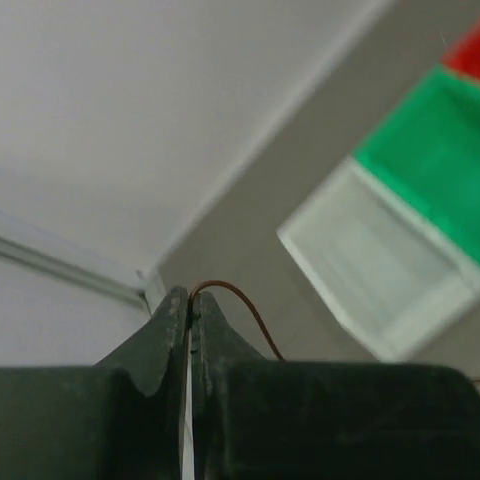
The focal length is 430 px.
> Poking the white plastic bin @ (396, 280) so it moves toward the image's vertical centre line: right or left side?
right
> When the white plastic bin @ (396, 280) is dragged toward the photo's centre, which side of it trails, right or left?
right
